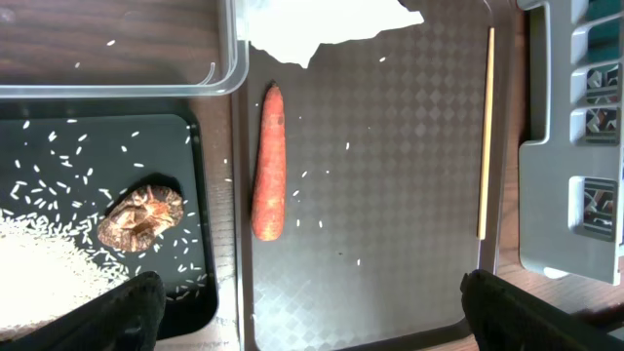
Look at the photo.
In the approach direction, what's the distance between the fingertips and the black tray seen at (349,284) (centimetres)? 18.0 centimetres.
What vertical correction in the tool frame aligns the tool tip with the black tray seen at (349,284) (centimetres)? 17.8 centimetres down.
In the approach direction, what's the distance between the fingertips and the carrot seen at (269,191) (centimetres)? 17.1 centimetres.
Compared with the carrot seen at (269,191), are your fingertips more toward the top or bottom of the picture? Bottom.
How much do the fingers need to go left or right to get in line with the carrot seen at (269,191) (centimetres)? 4.0 centimetres left.
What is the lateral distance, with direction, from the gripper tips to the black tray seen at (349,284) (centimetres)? 3.5 centimetres right.
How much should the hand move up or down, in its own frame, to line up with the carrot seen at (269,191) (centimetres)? 6.1 centimetres down.
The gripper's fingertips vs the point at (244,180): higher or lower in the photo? Lower.
